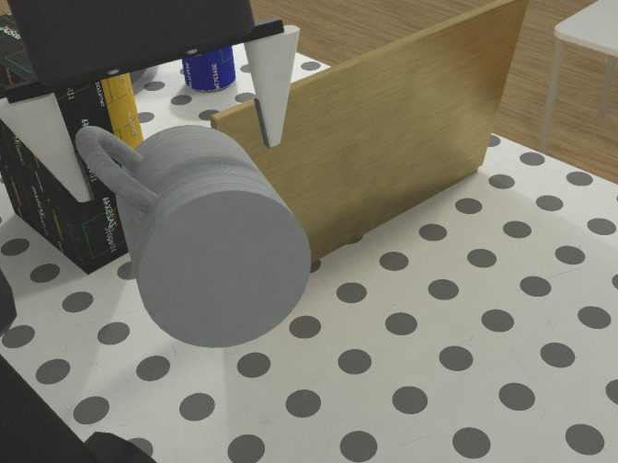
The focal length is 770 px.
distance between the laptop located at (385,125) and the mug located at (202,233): 35.7 centimetres.
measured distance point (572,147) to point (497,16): 203.5 centimetres.
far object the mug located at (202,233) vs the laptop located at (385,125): The laptop.
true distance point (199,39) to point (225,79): 67.7 centimetres.
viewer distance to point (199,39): 32.8 centimetres.
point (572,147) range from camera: 256.7 centimetres.
